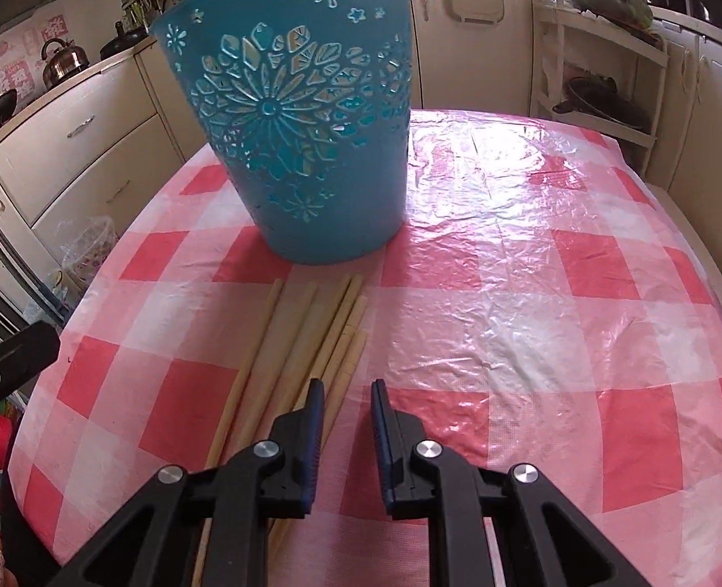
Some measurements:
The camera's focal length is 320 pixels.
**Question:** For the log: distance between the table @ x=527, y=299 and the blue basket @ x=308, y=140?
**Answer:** About 13.2 centimetres.

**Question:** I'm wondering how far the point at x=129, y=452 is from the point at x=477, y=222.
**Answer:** About 24.9 centimetres.

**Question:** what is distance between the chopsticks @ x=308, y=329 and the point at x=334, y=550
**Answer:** About 10.5 centimetres.

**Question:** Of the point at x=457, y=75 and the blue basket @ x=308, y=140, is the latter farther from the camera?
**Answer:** No.

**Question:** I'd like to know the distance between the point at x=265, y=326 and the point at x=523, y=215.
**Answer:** About 18.0 centimetres.

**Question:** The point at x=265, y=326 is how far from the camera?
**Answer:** About 16.1 centimetres.

